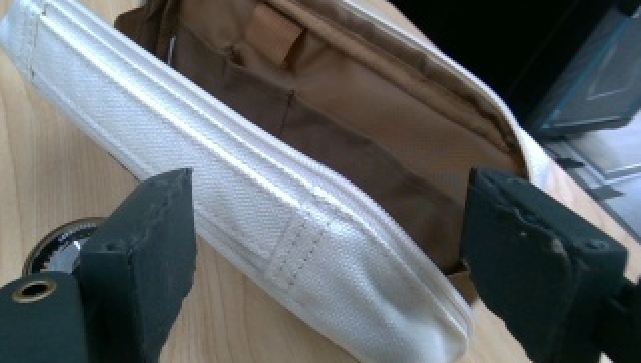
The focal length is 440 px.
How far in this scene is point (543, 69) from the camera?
1161mm

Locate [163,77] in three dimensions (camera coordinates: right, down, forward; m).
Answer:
(-0.051, -0.034, 0.136)

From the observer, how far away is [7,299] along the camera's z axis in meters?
0.059

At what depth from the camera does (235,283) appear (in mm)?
200

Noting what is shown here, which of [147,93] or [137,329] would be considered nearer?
[137,329]

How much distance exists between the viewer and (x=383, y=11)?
17.63 inches

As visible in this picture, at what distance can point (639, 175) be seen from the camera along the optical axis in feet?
5.056

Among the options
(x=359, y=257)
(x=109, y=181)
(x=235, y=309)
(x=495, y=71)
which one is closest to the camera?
(x=359, y=257)

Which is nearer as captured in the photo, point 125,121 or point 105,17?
point 125,121

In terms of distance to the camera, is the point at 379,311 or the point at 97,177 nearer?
the point at 379,311

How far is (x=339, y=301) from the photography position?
12.3 centimetres

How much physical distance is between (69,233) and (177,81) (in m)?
0.094

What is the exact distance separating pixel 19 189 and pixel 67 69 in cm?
9.5

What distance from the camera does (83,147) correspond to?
232mm

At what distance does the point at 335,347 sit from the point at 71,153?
0.560ft

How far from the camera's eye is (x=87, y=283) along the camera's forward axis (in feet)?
0.213

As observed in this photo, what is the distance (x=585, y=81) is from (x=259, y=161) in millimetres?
1474

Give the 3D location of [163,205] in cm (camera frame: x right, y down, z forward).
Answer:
(-2.9, 0.4, 7.8)

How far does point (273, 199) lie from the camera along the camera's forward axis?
12.3 cm

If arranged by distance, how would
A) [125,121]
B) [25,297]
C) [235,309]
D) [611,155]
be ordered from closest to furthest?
[25,297] → [125,121] → [235,309] → [611,155]

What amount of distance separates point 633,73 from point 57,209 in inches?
66.69

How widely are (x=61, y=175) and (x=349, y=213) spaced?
174mm

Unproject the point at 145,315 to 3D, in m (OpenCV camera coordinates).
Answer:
(-0.028, 0.021, 0.068)
